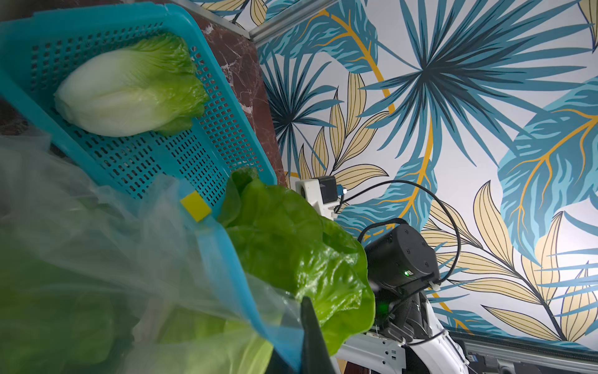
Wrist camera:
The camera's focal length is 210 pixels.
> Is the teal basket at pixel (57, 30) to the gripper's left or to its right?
left
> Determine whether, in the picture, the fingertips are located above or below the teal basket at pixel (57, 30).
below
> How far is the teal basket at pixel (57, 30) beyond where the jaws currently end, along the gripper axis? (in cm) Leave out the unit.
18.3
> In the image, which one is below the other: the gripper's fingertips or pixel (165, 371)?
pixel (165, 371)
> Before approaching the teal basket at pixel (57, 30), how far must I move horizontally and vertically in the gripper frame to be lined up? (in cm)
23.4 left, 12.3 up
